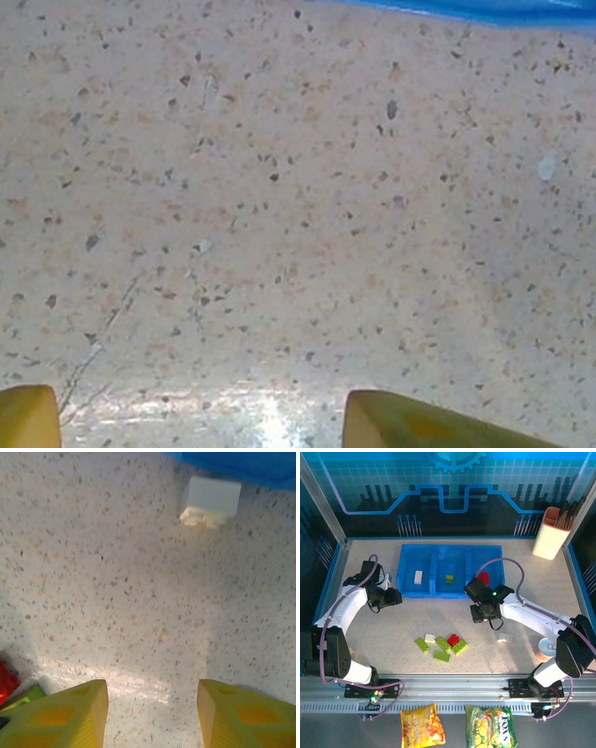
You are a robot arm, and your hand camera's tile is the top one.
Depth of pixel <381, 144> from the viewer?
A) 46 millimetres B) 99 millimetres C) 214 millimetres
C
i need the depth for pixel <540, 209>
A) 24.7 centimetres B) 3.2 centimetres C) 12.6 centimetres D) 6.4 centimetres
A
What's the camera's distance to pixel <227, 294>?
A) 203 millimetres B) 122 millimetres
A
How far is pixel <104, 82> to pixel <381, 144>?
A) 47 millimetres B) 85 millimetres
B
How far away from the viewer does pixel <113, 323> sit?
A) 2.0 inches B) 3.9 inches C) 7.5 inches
C
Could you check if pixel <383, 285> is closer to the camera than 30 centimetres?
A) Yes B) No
A
